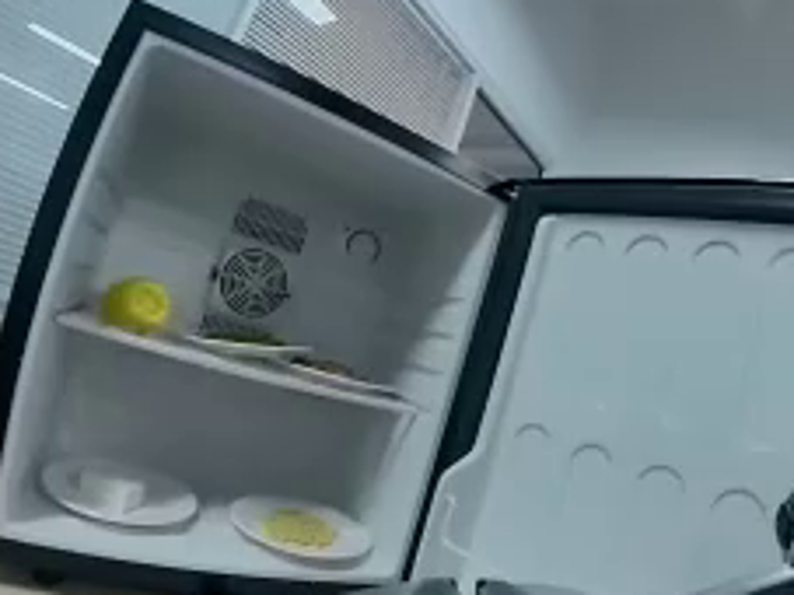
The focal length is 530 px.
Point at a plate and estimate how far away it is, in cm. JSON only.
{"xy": [253, 512], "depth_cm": 51.9}
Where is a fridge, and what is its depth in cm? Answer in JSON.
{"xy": [383, 365], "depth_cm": 64.9}
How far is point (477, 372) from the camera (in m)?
0.493
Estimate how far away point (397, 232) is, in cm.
68.7
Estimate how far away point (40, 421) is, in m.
0.400
